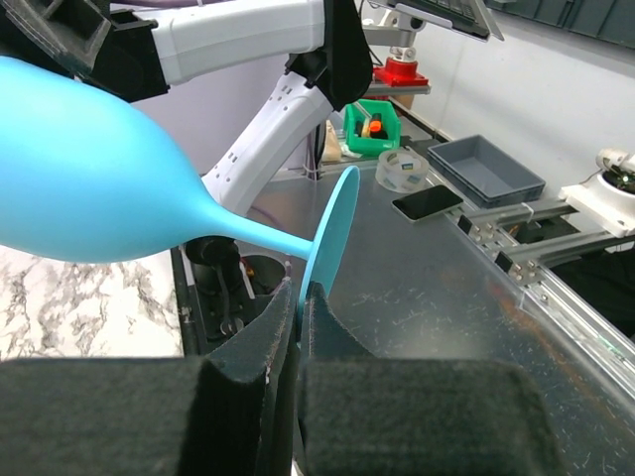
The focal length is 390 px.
Prompt: Who's farther from the camera here, point (177, 96) or point (613, 99)?
Response: Point (613, 99) is further.

Prompt: Distance of point (457, 400) from camera < 7 cm? Reply YES or NO.
Response: YES

Prompt: Of point (611, 177) and point (498, 170), which one is farther from the camera?
Response: Point (498, 170), it's more distant.

Prompt: I need the actual distance from point (504, 175) to point (498, 170), not the on-screen one. (Unit: cm) A rough figure will do.
Response: About 6 cm, straight-line.

Prompt: Please compare point (226, 135) and point (504, 175) and say which is nearer to the camera.
Response: Looks like point (226, 135).

